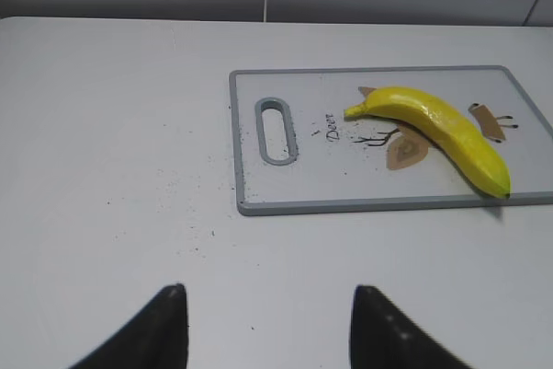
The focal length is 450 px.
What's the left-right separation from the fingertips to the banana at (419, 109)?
Right 16.8cm
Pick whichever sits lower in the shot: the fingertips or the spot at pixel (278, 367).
The spot at pixel (278, 367)
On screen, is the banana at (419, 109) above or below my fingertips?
Above
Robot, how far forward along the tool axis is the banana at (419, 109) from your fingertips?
About 39.2cm
